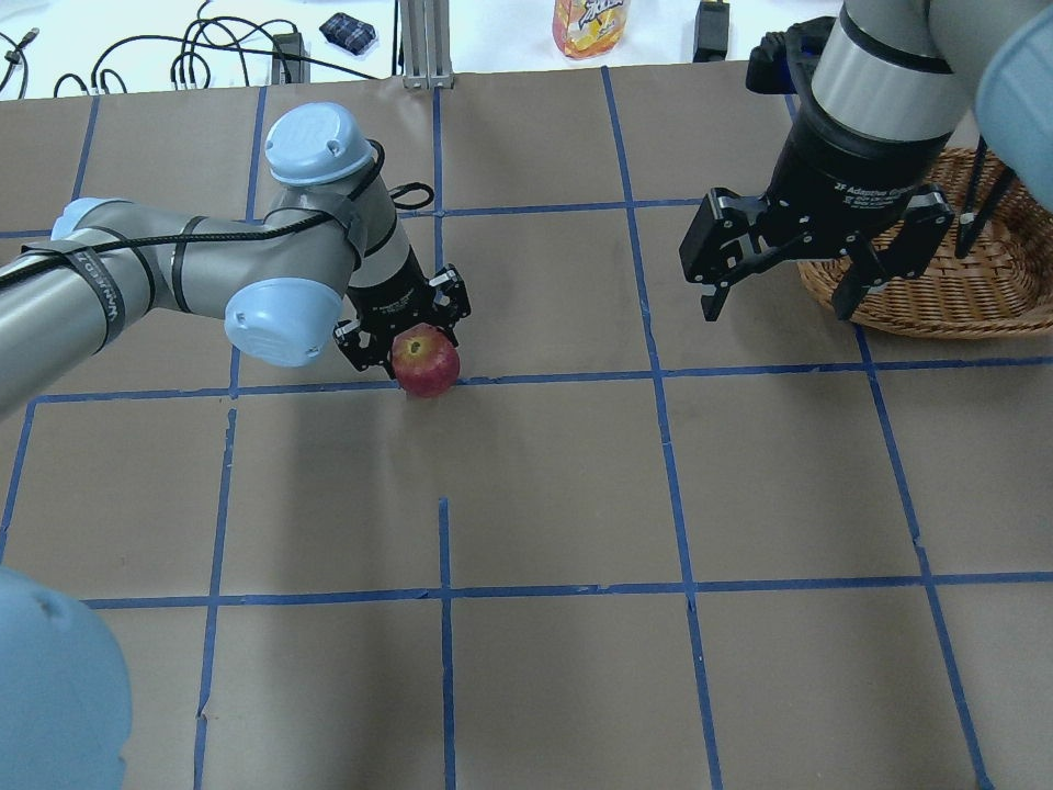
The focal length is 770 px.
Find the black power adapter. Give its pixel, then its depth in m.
(712, 19), 1.167 m
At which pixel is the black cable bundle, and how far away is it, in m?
(286, 47), 1.188 m
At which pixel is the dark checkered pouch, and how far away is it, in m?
(353, 35), 1.210 m
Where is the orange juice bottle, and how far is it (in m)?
(581, 29), 1.147 m
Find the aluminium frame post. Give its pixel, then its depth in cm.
(426, 24), 97.4 cm
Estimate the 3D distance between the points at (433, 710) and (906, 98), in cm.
62.4
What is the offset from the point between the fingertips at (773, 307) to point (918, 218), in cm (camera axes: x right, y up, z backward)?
5.0, 4.4, 8.3
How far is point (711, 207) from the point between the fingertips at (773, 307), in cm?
11.6
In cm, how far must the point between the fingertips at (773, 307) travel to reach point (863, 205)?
13.8
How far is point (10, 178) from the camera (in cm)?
104.7
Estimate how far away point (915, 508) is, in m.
0.80
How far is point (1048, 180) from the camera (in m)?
0.25
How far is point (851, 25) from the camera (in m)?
0.36
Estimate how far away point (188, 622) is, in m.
0.79
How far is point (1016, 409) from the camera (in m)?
0.83
